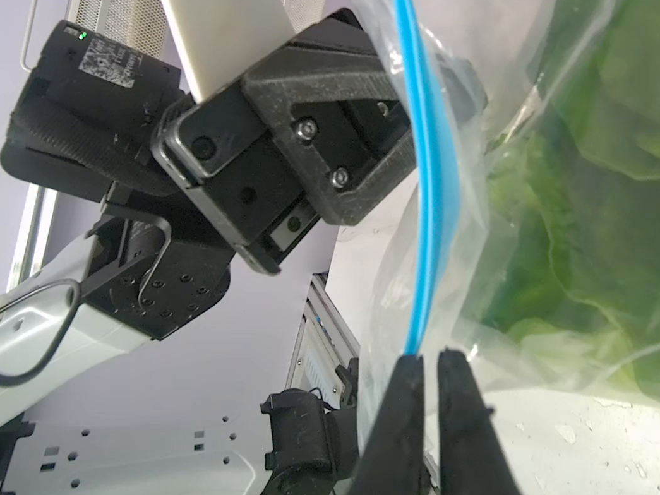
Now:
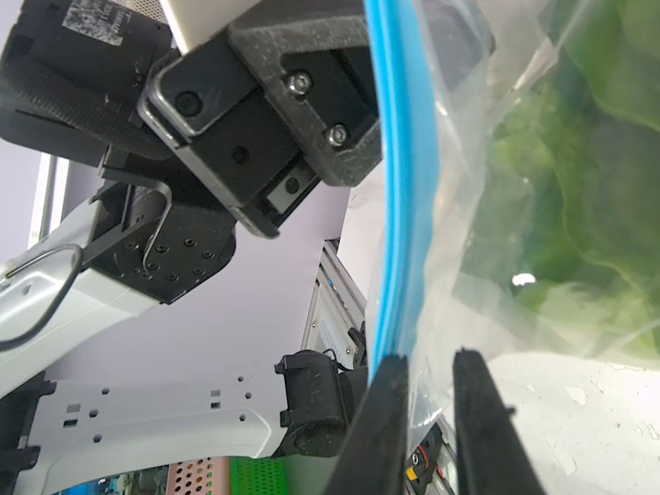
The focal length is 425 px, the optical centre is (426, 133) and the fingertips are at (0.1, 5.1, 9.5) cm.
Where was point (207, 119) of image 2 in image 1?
[220, 162]
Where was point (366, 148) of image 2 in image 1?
[366, 190]
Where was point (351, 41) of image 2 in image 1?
[357, 94]
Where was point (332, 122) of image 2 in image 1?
[335, 165]
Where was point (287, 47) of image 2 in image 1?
[297, 97]
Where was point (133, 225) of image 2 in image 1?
[130, 260]
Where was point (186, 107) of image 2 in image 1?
[201, 150]
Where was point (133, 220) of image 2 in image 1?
[130, 255]
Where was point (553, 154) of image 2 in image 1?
[539, 197]
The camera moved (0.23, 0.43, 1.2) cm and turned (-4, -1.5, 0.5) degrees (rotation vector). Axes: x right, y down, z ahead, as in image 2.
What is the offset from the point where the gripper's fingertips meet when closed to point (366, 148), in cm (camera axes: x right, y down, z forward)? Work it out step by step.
Match in image 1: (366, 190)
Lens distortion: small, but non-square pixels can throw off triangulation
Estimated depth ≈ 14.7 cm
Right of the camera = (x - centre x) × depth / focal length = (366 - 426) × 14.7 / 425 = -2.1 cm
Down from the camera = (y - centre y) × depth / focal length = (148 - 133) × 14.7 / 425 = 0.5 cm
Offset = (right, down, depth) - fingertips = (-2.1, 0.5, 14.7) - (0.1, 5.1, 9.5) = (-2.2, -4.6, 5.2) cm
Is that point where the fingertips would close? no
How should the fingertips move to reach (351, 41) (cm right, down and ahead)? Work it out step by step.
Match in image 1: (357, 94)
Lens distortion: small, but non-square pixels can throw off triangulation
Estimated depth ≈ 12.6 cm
Right of the camera = (x - centre x) × depth / focal length = (351 - 426) × 12.6 / 425 = -2.2 cm
Down from the camera = (y - centre y) × depth / focal length = (41 - 133) × 12.6 / 425 = -2.7 cm
Offset = (right, down, depth) - fingertips = (-2.2, -2.7, 12.6) - (0.1, 5.1, 9.5) = (-2.3, -7.8, 3.1) cm
Is that point where the fingertips would close? no
